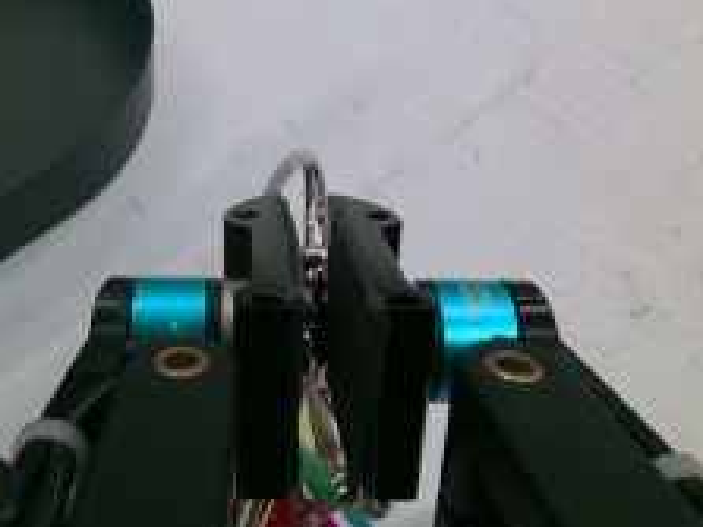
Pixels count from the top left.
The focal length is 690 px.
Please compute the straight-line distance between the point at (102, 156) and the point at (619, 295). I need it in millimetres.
179
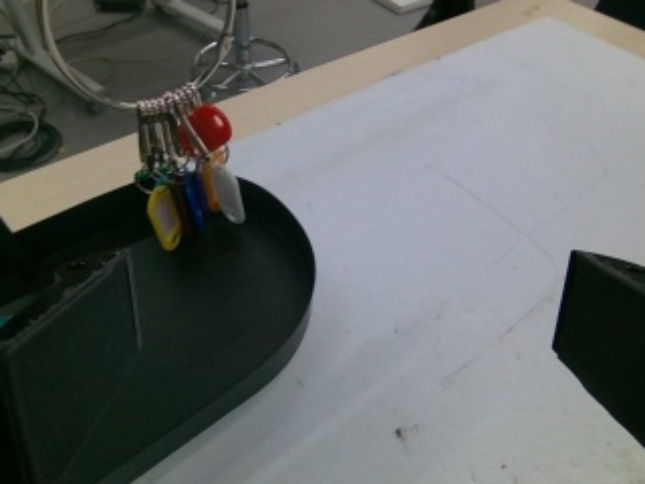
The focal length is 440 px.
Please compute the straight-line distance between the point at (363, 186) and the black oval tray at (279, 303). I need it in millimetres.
122
